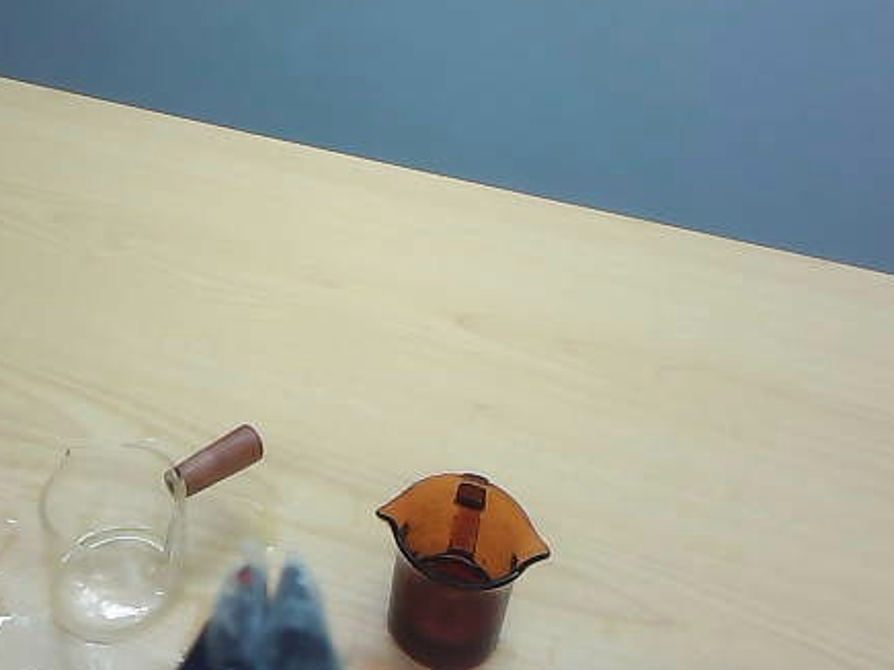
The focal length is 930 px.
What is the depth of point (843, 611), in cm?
44.3
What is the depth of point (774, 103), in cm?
92.2
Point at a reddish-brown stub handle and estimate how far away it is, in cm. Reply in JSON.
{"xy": [236, 449], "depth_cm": 43.7}
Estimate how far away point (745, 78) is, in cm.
91.5
